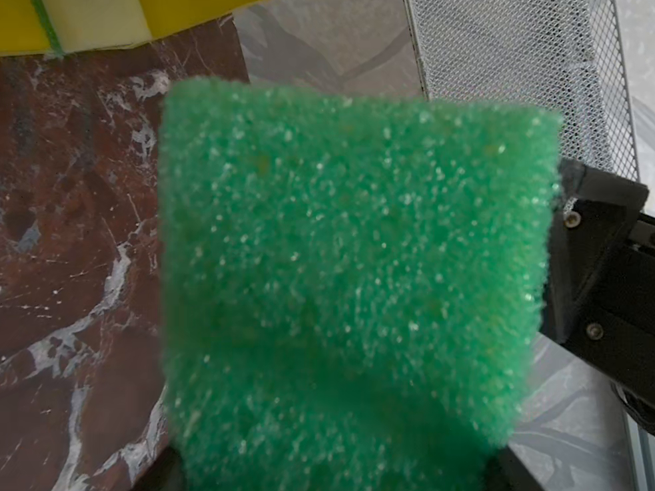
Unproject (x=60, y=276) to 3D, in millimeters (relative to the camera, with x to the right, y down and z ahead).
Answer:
(-144, 14, 249)

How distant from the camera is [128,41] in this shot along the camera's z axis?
0.275 m

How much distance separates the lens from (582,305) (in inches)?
6.87

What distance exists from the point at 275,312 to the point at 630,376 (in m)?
0.145

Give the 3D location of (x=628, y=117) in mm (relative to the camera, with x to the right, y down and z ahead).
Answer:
(331, -132, 474)

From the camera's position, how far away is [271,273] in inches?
3.01

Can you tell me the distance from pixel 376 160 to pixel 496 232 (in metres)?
0.023

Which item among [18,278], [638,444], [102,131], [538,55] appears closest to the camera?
[18,278]

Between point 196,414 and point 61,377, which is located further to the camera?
point 61,377

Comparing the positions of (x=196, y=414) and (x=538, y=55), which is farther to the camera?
(x=538, y=55)

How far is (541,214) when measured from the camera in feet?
0.248

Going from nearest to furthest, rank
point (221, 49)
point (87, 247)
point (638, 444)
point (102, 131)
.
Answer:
point (87, 247), point (102, 131), point (221, 49), point (638, 444)

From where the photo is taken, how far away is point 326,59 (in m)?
0.561

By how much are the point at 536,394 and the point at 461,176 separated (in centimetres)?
64.9

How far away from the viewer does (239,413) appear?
8.2 cm

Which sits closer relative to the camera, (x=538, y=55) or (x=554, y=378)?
(x=538, y=55)

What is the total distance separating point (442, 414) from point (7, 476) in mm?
219

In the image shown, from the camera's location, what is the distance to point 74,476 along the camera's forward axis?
245 millimetres

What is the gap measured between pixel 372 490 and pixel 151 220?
27.9 centimetres

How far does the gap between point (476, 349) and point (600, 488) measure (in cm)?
73.1

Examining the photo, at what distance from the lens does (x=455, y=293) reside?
78 millimetres

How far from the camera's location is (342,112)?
7.1cm

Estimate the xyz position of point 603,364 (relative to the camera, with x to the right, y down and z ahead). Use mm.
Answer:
(101, 40, 167)
